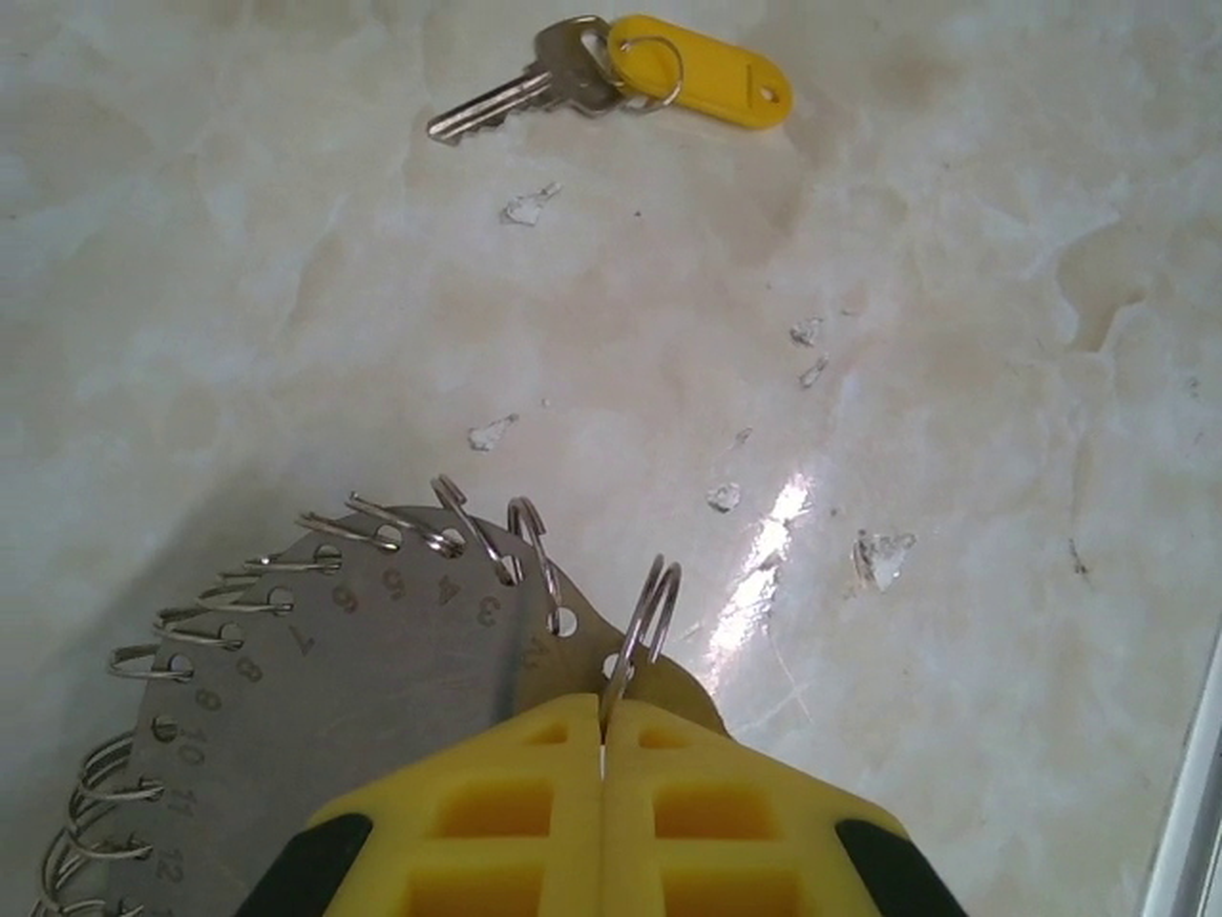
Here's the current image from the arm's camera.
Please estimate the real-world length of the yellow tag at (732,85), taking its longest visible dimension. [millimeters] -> 49 millimeters
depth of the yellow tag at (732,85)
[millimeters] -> 183 millimeters
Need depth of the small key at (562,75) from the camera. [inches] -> 6.8 inches
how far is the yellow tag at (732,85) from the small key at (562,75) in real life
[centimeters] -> 4.2 centimeters
